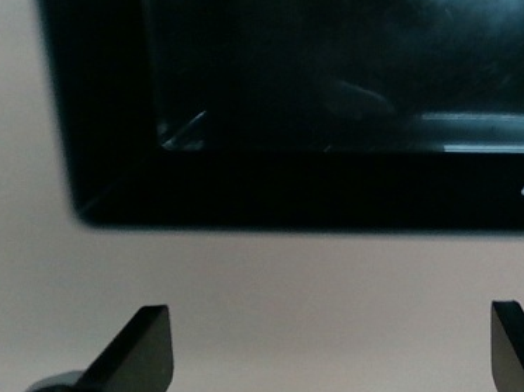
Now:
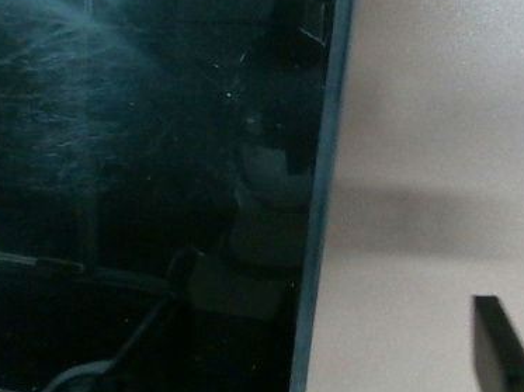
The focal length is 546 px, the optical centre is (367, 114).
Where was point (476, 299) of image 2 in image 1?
on the gripper
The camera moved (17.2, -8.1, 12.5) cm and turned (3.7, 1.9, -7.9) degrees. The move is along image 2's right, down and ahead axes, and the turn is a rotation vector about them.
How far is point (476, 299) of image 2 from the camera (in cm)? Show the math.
In image 1: it moves with the camera, so can't triangulate
Depth by eye: about 14.7 cm
